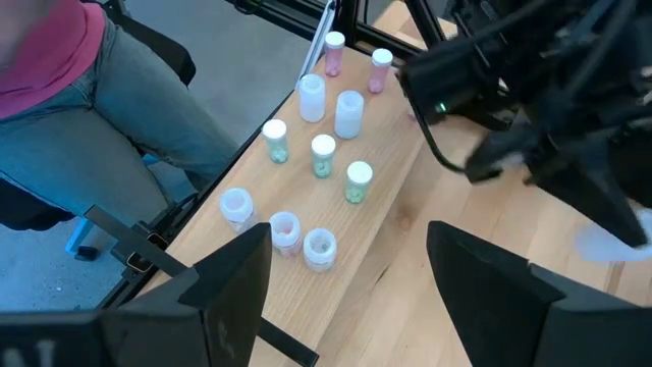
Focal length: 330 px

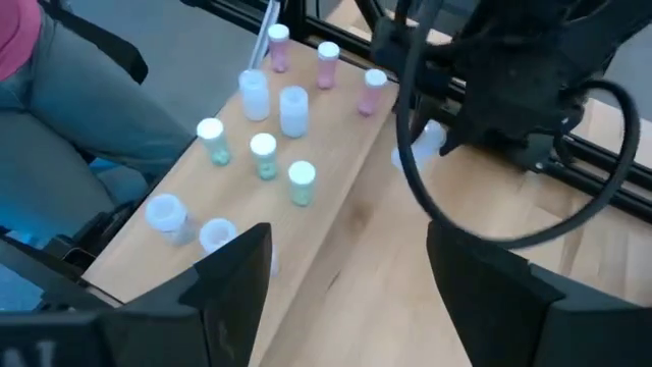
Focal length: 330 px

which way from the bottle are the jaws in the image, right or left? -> Right.
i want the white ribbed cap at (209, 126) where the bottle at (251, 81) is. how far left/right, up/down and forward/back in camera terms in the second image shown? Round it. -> 0.04 m to the right; 0.06 m up; 0.04 m forward.
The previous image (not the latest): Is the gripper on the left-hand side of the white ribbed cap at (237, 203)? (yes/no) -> No.
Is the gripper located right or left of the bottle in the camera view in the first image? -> Right.
